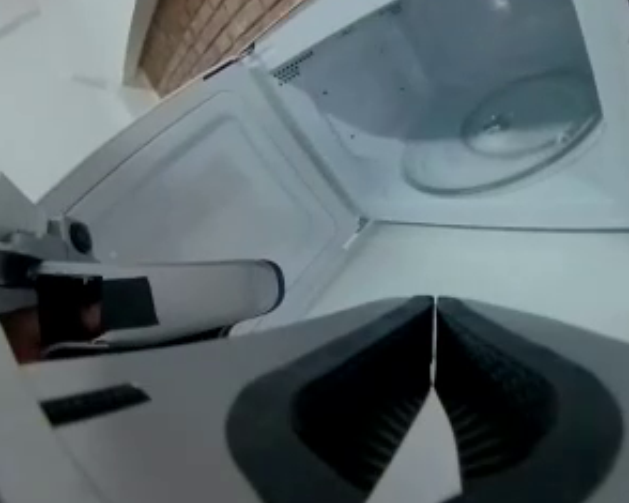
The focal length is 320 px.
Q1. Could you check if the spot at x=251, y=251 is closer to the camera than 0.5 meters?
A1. yes

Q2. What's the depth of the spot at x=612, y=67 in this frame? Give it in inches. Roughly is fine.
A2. It's 4 inches away.

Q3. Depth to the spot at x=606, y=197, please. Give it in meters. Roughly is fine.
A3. I'd say 0.16 meters.

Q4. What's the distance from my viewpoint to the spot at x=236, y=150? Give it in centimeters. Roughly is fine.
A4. About 32 centimeters from the camera.

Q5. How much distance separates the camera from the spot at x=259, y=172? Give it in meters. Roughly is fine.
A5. The camera is 0.33 meters from the spot at x=259, y=172.

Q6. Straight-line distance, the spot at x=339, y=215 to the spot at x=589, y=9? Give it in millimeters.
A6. roughly 327 millimeters

